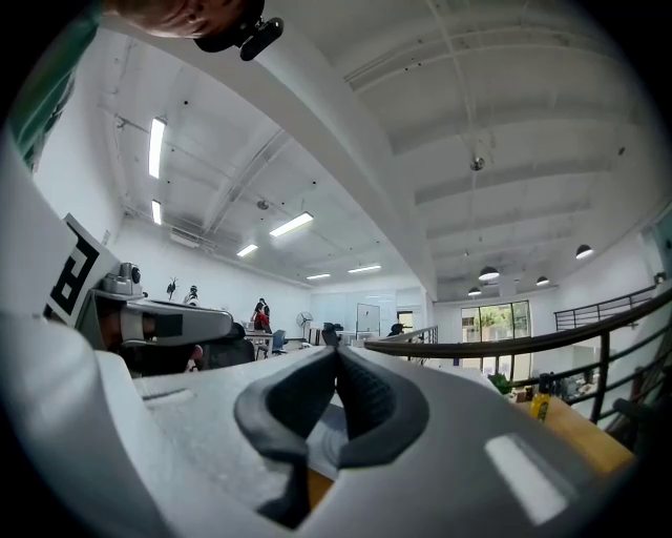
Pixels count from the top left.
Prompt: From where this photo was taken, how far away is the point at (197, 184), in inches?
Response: Roughly 109.5 inches.

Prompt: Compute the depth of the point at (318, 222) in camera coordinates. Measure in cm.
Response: 434.7 centimeters.

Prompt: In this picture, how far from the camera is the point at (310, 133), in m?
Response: Somewhere near 0.847 meters.

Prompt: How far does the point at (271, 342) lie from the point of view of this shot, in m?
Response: 2.936 meters from the camera.

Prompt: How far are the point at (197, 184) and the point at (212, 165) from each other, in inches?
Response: The distance is about 34.3 inches.

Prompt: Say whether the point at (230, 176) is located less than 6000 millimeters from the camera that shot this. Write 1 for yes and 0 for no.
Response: 1

